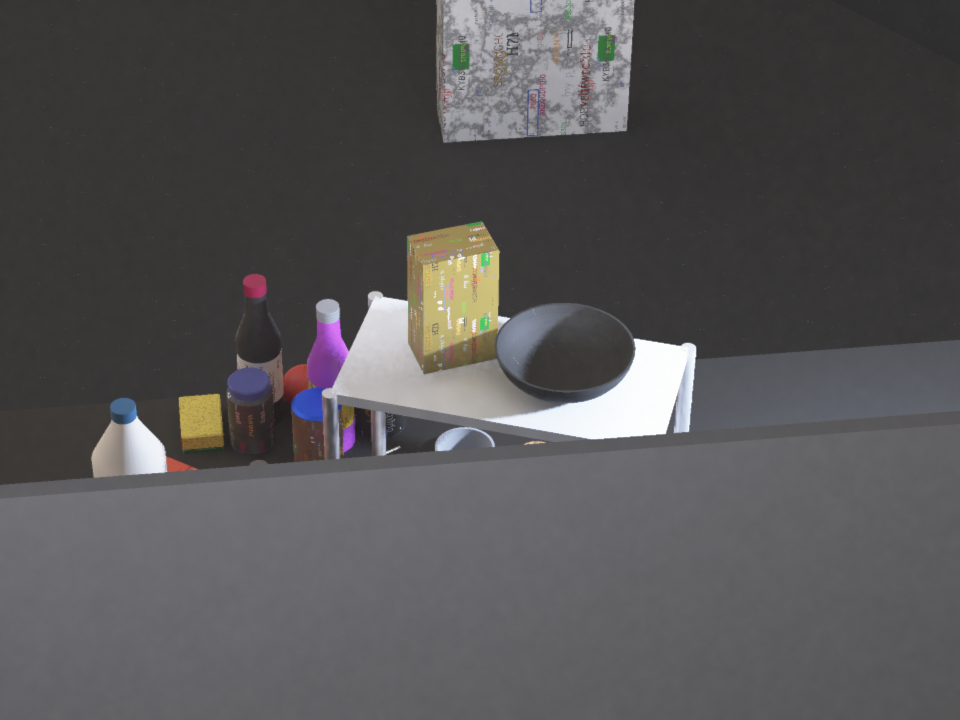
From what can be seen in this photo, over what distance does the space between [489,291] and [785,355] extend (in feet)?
2.300

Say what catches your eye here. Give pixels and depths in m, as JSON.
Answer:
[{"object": "bowl", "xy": [564, 352], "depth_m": 2.886}, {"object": "jar", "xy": [250, 411], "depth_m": 3.134}]

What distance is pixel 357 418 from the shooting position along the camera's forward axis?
320.6 centimetres

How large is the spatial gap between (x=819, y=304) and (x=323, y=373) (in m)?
1.752

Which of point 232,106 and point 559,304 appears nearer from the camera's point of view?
point 559,304

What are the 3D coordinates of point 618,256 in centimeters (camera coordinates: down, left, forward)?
(-20.7, -27.7, 473.4)

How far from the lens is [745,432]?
238.6cm

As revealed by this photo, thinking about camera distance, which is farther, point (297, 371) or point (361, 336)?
point (297, 371)

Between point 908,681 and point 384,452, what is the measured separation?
0.817 m

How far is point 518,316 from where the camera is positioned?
9.419 feet

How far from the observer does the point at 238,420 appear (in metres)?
3.148

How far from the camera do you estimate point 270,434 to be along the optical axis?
3179 millimetres

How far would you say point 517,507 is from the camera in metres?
2.396

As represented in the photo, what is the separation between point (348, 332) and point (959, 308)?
3.908ft

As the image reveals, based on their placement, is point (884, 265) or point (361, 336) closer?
point (361, 336)

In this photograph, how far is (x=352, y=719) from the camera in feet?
8.419

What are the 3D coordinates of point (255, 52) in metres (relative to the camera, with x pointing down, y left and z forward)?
(-0.689, 0.503, 5.305)

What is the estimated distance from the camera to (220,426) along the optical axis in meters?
3.190
